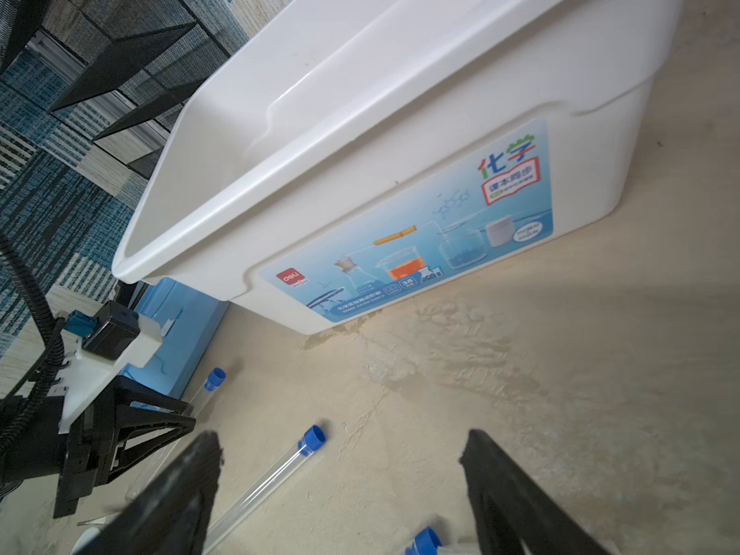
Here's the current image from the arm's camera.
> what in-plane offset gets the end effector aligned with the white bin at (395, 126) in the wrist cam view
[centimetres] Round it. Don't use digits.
Right two centimetres, up eight centimetres.
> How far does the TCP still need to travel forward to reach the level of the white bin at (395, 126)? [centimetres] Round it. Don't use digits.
Nine centimetres.
